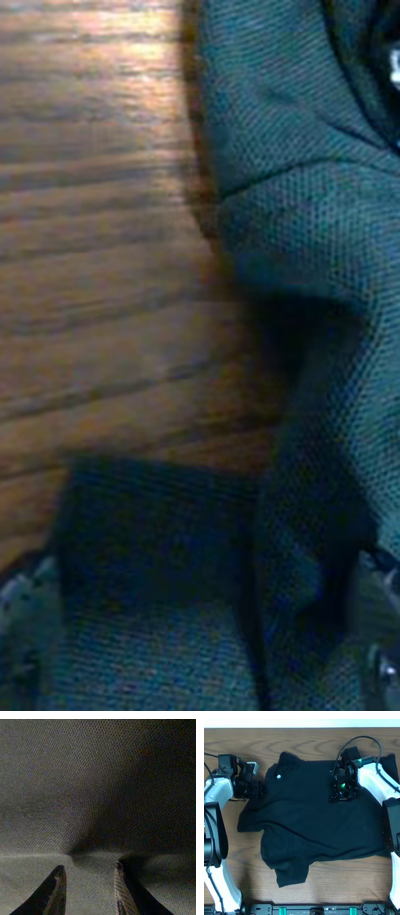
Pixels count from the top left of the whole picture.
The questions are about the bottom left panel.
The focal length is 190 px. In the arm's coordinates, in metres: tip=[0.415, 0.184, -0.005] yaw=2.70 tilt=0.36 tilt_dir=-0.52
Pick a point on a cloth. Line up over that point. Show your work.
Cloth: at (79, 783)
Where the gripper would land: (94, 869)
Error right in the image ≈ -0.008 m
Error up in the image ≈ 0.047 m
Image right, in the arm's axes = (cos(yaw), sin(yaw)) = (cos(2.70), sin(2.70)) = (-0.904, 0.427)
Image up, in the arm's axes = (-sin(yaw), cos(yaw)) = (-0.427, -0.904)
Move = error right * image right + error up * image up = -0.008 * (-0.904, 0.427) + 0.047 * (-0.427, -0.904) = (-0.013, -0.046) m
New position = tip + move = (0.415, 0.184) + (-0.013, -0.046) = (0.402, 0.138) m
Length of the move = sqrt((-0.013)^2 + (-0.046)^2) = 0.048 m
Lined up to begin with (within 0.02 m)? 0.048 >= 0.02, so no
